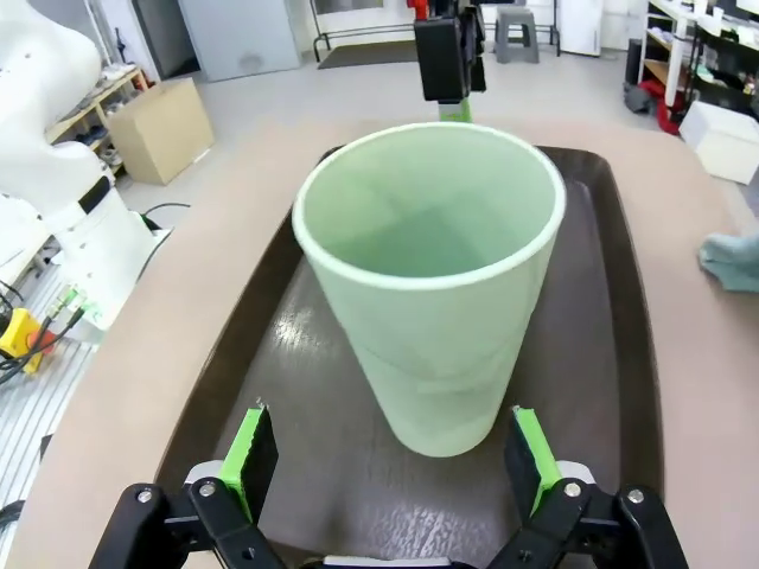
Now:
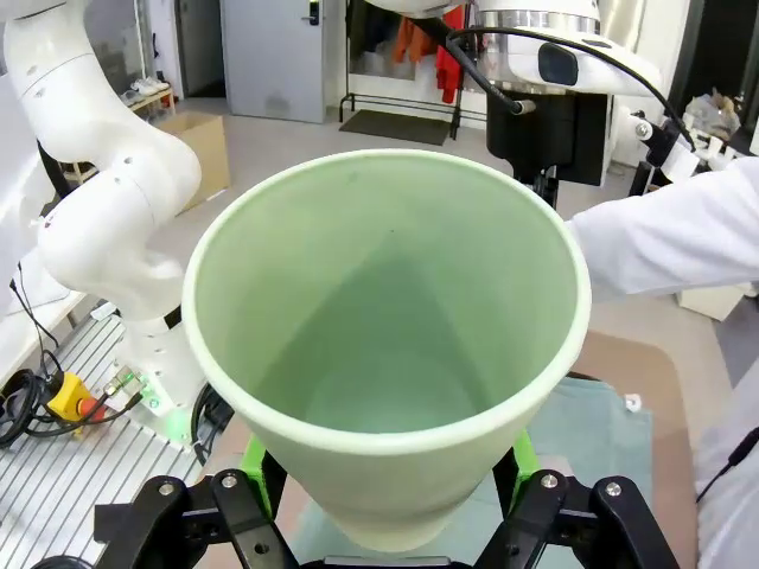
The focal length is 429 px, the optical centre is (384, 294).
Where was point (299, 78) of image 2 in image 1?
[266, 30]
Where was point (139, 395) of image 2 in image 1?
[80, 310]
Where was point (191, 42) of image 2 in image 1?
[155, 26]
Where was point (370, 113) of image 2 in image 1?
[347, 47]
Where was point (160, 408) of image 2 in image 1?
[105, 321]
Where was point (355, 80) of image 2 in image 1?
[324, 19]
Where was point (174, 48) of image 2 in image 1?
[140, 37]
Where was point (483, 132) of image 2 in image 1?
hidden
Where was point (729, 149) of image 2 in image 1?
[717, 10]
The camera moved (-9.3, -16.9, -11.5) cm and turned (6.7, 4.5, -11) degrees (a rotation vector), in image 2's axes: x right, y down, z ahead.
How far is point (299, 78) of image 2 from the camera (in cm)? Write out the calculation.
In image 1: (266, 30)
Lens distortion: too large to triangulate
Estimated depth ≈ 324.8 cm
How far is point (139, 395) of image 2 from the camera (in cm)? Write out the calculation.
In image 1: (80, 310)
Lens distortion: too large to triangulate
Estimated depth ≈ 58.9 cm
